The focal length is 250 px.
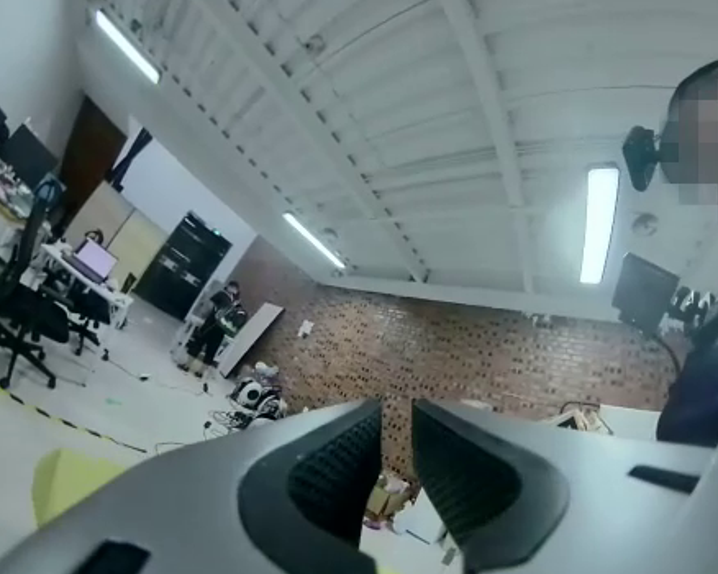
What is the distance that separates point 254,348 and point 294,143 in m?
4.290

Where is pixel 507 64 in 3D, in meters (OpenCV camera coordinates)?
(0.835, -1.324, 0.989)

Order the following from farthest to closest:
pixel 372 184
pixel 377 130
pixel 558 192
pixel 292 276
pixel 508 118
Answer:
pixel 292 276 → pixel 372 184 → pixel 377 130 → pixel 558 192 → pixel 508 118

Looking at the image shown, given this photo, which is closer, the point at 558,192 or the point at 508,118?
the point at 508,118

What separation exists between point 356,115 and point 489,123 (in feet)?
3.648

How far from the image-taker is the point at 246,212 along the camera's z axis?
372.0 cm

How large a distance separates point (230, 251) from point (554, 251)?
8980 millimetres

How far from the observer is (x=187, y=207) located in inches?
268.59

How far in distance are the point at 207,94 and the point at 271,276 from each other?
486.7cm

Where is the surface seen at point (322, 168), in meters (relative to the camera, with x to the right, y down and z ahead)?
(-0.434, -1.319, 2.609)

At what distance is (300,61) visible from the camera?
61.19 inches

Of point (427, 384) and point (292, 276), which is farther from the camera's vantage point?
point (292, 276)

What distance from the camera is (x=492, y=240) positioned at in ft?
7.782

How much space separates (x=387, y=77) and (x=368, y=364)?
323.9cm

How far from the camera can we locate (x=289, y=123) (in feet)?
7.265

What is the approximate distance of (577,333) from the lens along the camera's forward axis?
1.961 meters

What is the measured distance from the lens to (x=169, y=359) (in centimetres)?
373.5

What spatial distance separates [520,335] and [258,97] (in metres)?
3.706

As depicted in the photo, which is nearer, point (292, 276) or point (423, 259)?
point (423, 259)

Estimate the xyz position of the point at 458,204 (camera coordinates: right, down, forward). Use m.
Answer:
(0.944, -0.803, 2.188)

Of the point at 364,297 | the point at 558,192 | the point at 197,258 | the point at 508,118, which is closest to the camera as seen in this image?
the point at 508,118

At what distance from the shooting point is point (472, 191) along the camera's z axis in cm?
196.8

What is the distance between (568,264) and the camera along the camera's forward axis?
207.0cm
